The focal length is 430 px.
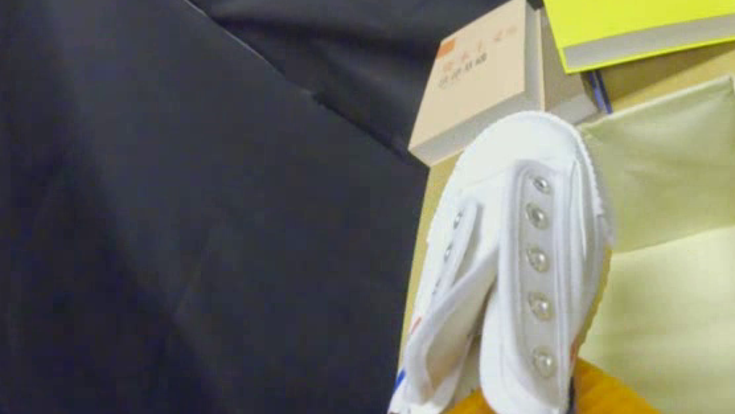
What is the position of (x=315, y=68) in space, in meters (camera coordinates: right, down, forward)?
(-0.142, -0.348, 0.931)

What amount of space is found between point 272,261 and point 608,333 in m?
0.71

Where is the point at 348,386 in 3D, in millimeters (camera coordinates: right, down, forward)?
(-85, 468, 920)

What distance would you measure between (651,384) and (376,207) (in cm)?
80.7

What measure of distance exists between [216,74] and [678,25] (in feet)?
2.84

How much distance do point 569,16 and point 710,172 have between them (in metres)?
0.31

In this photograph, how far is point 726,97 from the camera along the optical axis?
0.549 ft

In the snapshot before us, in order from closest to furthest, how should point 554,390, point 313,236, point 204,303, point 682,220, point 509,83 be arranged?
point 554,390, point 682,220, point 509,83, point 204,303, point 313,236

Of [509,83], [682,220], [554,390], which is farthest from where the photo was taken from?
[509,83]

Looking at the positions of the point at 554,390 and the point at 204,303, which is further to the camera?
the point at 204,303

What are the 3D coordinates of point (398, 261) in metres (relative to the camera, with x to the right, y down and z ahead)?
(0.071, 0.148, 1.028)

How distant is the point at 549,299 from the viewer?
11.4 centimetres

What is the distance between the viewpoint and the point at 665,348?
25.7 cm

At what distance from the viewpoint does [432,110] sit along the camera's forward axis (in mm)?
535

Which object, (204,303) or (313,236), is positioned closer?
(204,303)

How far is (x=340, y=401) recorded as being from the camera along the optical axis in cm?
90.6

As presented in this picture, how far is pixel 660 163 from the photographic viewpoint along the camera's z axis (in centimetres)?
23.3

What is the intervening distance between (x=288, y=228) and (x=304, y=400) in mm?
435

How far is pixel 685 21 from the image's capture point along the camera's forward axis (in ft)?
1.03

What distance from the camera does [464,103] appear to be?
1.575 ft

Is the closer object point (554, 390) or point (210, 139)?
point (554, 390)

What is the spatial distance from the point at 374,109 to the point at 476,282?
91.6 centimetres

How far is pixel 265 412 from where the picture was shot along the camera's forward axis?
0.83 meters
